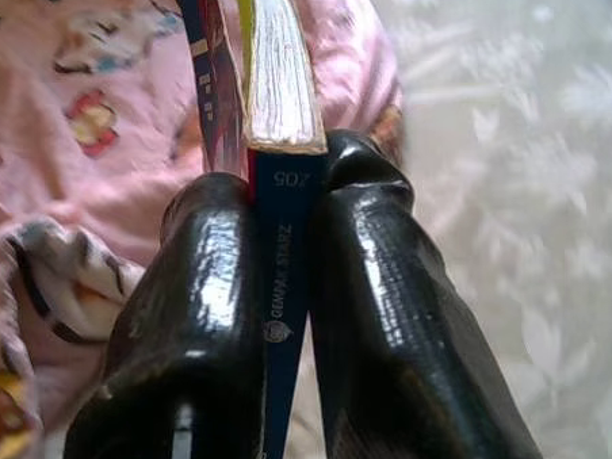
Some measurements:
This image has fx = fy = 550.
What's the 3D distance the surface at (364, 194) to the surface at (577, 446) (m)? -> 0.328 m
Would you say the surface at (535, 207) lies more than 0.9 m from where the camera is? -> no
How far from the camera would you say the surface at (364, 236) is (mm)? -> 70 mm
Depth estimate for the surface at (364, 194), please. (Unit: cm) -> 8.0 cm
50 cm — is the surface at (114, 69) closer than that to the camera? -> no
